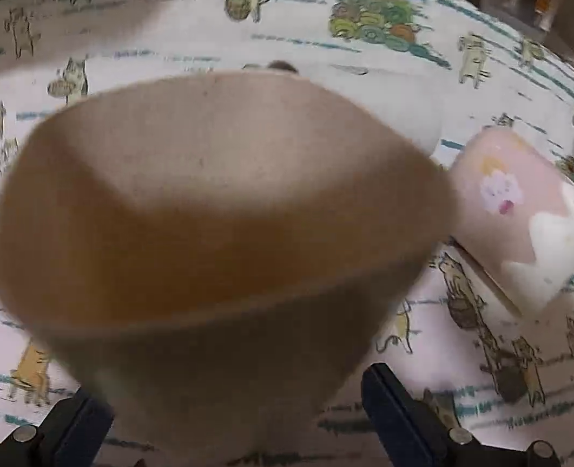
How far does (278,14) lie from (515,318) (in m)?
0.265

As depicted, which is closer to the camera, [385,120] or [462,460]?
[462,460]

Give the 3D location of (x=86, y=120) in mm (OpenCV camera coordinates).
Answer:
(-44, -27, 62)

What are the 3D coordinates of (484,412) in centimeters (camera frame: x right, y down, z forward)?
(9.7, 7.9, 12.0)

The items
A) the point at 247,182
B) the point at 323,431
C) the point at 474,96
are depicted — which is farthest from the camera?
the point at 474,96

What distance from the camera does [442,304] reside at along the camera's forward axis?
163 mm

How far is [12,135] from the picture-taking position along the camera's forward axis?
0.730 feet

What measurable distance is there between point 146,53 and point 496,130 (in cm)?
25.3

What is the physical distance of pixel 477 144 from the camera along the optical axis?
0.533 ft

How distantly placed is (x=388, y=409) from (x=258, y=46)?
0.822 feet

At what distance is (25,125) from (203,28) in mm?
182

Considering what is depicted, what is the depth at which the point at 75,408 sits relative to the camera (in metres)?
0.067

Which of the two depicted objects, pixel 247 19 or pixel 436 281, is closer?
pixel 436 281

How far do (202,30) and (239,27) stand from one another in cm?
2.8

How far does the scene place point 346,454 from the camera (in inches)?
4.09

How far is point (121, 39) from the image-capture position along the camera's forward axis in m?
0.211

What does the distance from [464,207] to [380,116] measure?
0.070m

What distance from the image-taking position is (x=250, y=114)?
8.0 cm

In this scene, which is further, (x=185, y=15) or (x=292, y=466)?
(x=185, y=15)

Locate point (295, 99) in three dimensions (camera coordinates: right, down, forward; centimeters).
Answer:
(0.3, -3.3, 7.7)

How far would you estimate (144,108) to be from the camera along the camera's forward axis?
0.070 m

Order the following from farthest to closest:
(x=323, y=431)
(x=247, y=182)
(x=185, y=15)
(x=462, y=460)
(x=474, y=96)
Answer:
(x=474, y=96)
(x=185, y=15)
(x=323, y=431)
(x=247, y=182)
(x=462, y=460)

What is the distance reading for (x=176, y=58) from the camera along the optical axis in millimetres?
230
